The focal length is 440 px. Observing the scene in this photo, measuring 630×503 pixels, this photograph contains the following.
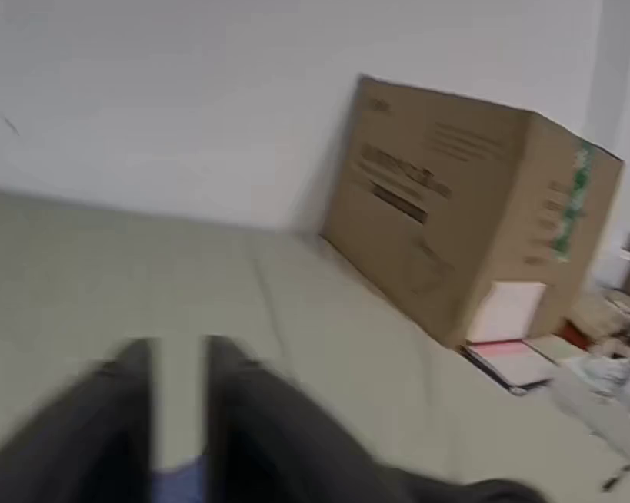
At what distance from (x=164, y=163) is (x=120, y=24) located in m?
0.374

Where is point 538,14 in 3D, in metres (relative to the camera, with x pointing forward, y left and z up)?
(1.518, -0.991, 0.875)

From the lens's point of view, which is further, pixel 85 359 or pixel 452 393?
pixel 452 393

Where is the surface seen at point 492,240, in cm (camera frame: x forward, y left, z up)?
(85.7, -35.9, 0.9)

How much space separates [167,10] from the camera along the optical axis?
0.889 metres

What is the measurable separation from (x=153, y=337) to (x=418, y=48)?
1165 mm

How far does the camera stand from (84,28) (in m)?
0.811

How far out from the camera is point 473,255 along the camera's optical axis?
35.36 inches

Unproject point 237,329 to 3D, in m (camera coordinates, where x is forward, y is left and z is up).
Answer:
(0.732, 0.125, -0.133)

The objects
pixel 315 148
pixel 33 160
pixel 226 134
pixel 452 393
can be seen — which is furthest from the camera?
pixel 315 148

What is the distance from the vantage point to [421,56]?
4.285 ft

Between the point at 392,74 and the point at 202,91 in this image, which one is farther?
the point at 392,74

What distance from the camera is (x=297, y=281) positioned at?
3.265 ft

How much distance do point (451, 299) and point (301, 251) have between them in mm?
434

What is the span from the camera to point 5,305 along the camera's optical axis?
532mm

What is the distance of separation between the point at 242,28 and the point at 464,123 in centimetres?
59.1

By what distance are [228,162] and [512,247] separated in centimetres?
73.7

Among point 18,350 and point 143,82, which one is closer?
point 18,350

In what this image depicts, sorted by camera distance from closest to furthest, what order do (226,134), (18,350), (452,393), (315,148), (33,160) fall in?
(18,350)
(452,393)
(33,160)
(226,134)
(315,148)

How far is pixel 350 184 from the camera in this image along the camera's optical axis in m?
1.281

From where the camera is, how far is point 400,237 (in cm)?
108.8

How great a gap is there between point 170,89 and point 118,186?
0.287 meters

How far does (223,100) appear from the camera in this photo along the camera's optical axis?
106.1 cm
